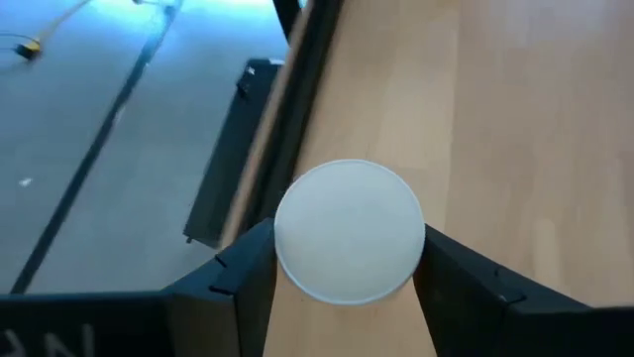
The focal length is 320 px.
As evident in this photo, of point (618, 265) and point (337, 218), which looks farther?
point (618, 265)

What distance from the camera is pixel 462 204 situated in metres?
0.19

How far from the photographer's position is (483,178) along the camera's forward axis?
19.3 centimetres

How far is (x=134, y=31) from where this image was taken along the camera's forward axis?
1.75 meters

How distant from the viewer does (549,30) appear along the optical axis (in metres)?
0.23

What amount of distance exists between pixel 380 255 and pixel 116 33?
2209 millimetres

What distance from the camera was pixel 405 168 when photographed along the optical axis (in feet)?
0.68

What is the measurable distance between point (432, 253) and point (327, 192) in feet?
0.12

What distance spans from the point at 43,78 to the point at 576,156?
2.34 metres

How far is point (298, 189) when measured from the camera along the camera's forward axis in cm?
10.2

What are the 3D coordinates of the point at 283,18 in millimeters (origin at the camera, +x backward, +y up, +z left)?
(-326, 166, 37)

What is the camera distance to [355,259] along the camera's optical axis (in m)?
0.09

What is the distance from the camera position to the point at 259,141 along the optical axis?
0.706 ft

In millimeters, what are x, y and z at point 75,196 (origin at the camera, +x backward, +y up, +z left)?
(-1351, -66, 1040)

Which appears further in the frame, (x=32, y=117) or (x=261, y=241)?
(x=32, y=117)

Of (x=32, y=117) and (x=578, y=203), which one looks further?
(x=32, y=117)

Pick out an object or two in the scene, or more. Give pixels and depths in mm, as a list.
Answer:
- white cap (349, 230): 96 mm

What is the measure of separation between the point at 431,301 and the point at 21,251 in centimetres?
174.7
